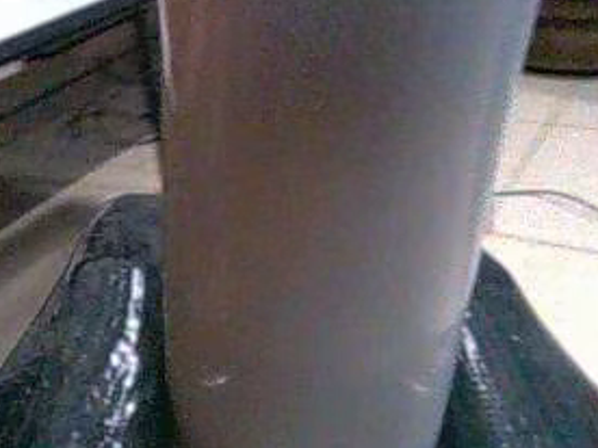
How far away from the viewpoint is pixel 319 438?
6.0 cm

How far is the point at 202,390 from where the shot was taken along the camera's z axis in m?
0.062

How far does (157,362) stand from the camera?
67 millimetres

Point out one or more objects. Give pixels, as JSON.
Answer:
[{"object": "broom handle", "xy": [334, 70]}]

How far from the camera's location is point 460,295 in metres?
0.059

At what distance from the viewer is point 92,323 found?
0.067 meters

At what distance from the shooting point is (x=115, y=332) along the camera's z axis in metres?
0.066

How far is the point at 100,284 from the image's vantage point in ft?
0.233

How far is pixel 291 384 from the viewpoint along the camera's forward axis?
0.059 m
